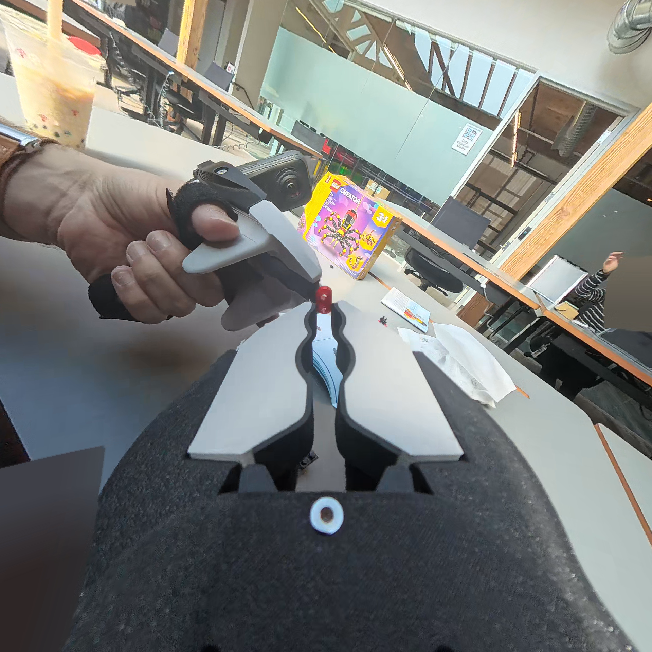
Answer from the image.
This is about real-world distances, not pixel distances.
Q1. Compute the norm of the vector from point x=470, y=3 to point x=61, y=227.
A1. Best guess: 4.77 metres.

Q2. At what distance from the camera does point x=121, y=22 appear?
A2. Looks like 3.20 metres.

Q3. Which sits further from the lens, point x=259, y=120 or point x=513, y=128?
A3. Farther: point x=513, y=128

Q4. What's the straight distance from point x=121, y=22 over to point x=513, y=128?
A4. Looks like 5.29 metres.

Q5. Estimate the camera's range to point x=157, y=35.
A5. Roughly 4.03 metres.

